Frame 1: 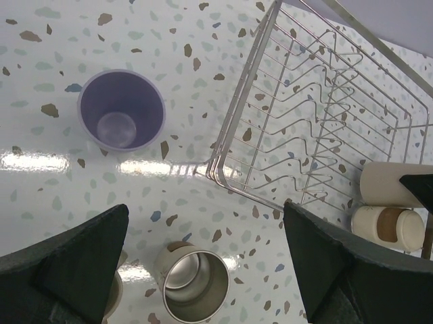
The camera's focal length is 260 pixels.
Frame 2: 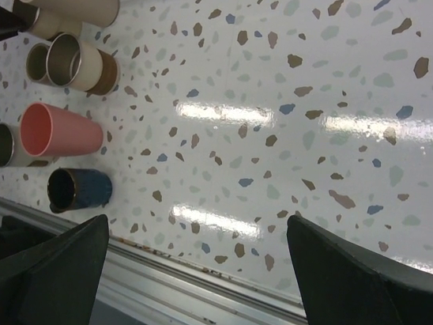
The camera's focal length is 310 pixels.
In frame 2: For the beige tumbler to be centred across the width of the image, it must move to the right.
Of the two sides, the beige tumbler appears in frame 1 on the right.
